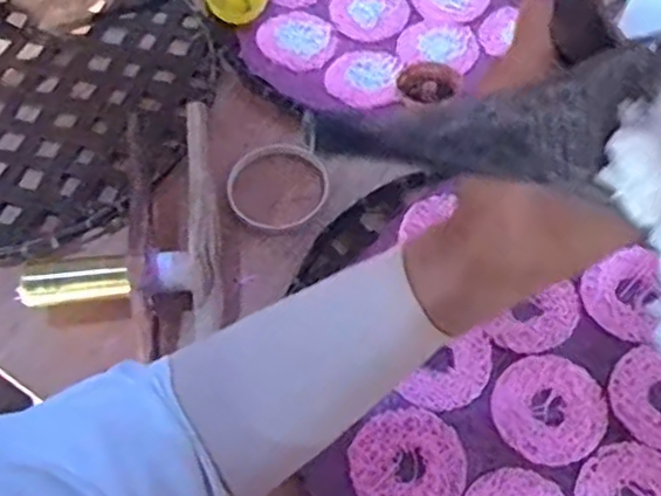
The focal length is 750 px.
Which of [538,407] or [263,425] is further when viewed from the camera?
[538,407]

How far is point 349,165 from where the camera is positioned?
26.63 inches

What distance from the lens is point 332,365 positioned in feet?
1.170

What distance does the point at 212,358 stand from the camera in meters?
0.386

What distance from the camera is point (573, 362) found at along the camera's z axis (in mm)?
570

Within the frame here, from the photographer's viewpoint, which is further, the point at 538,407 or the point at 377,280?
the point at 538,407

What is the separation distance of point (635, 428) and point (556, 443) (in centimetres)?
5.9

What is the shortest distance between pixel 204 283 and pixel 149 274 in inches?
1.63

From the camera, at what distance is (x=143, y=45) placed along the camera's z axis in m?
0.778

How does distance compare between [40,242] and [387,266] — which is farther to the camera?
[40,242]

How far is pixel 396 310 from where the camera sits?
13.20 inches

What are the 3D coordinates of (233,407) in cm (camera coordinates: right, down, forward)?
(-4.8, 8.0, 37.8)

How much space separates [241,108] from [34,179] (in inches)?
7.85

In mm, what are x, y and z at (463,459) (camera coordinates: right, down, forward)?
(96, 151, 535)

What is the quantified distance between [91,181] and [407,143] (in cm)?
51.1

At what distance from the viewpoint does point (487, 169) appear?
0.762ft

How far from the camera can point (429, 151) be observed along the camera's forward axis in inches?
8.90

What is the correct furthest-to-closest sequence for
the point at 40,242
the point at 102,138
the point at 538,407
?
the point at 102,138 → the point at 40,242 → the point at 538,407

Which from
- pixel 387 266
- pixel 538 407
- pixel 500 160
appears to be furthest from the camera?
pixel 538 407

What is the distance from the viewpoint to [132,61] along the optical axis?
2.517 feet

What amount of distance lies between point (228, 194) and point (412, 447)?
0.274 meters

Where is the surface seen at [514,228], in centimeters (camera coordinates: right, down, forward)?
(7.3, -0.8, 29.5)

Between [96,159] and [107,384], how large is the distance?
0.368 metres
